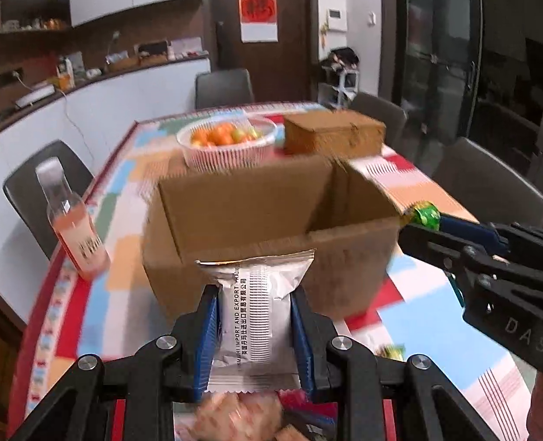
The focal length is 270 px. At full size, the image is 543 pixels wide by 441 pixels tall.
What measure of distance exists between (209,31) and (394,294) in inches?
88.19

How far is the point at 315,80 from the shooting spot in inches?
86.77

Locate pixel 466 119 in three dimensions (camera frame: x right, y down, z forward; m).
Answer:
(1.132, -0.581, 1.157)

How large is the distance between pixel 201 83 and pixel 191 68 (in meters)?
0.246

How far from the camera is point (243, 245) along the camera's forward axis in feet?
1.238

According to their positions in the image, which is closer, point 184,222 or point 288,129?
point 184,222

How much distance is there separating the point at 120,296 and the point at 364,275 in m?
0.323

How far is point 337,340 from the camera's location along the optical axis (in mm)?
83

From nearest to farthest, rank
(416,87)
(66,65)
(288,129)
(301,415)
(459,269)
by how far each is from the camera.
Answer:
(459,269)
(301,415)
(288,129)
(66,65)
(416,87)

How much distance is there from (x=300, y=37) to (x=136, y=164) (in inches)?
86.13

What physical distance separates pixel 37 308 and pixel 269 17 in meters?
2.565

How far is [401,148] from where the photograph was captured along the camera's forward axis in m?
1.869

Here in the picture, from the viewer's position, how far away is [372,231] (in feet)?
0.710

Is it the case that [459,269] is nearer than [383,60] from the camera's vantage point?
Yes

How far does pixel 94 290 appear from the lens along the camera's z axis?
0.337 m

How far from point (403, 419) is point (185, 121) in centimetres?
113.1

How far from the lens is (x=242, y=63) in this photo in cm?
211.6

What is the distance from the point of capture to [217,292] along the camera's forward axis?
109 mm

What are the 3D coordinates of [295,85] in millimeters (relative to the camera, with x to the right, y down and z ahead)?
(250, -1307, 2359)

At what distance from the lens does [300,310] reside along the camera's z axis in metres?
0.100

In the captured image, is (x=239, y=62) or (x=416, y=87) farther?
(x=239, y=62)

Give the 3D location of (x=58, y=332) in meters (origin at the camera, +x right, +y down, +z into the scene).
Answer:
(-0.298, 0.158, 0.265)

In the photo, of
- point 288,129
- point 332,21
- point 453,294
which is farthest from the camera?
point 332,21
